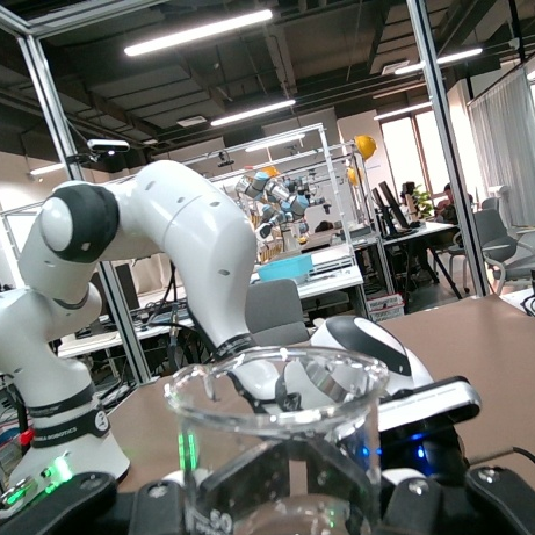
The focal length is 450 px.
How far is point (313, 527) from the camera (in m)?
0.097
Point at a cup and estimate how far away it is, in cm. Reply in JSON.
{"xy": [279, 423], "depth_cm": 9.5}
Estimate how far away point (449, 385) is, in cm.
27.8
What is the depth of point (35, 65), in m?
1.348
